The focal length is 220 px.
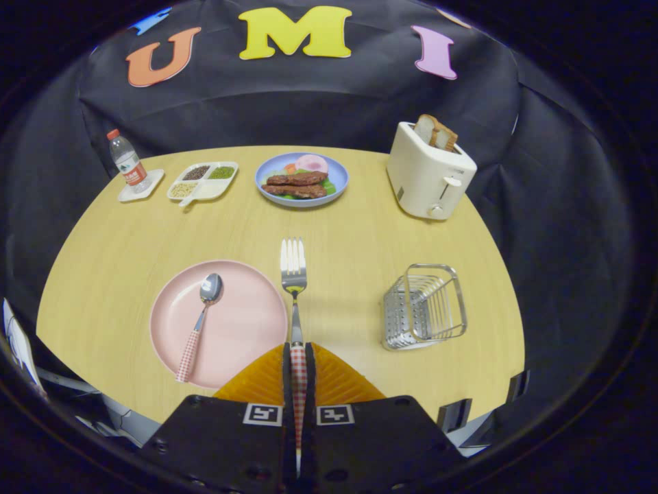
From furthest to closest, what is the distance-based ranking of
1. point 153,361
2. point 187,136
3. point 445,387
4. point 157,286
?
point 187,136 → point 157,286 → point 445,387 → point 153,361

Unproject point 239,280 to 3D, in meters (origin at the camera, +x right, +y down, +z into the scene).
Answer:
(-0.134, 0.059, 0.310)

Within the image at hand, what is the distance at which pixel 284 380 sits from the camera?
0.087 metres

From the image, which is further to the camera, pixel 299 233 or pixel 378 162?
pixel 378 162

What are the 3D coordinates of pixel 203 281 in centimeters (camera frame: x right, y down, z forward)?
(-18.9, 6.0, 29.1)

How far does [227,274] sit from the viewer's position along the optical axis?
311 mm

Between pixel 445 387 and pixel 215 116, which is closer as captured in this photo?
pixel 445 387

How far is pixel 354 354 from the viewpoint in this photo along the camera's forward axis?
0.881 feet

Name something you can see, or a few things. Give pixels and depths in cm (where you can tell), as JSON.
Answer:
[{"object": "water bottle", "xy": [127, 162]}, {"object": "spoon", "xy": [200, 317], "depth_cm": 25.9}, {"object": "round wooden table", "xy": [355, 233], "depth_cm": 40.6}, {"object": "fork", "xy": [293, 274]}, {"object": "divided dish", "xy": [202, 182], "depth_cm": 43.8}, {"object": "wire cutlery holder", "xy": [425, 306]}]

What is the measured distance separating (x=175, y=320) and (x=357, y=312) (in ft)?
0.902

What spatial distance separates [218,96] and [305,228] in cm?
60.0

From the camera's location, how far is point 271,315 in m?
0.282

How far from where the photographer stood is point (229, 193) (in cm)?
44.5

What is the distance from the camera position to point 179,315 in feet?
0.843

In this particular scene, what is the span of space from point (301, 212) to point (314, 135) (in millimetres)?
427

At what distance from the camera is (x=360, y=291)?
33.3cm

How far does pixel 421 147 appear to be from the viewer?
1.120ft

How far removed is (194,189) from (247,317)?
35.4cm
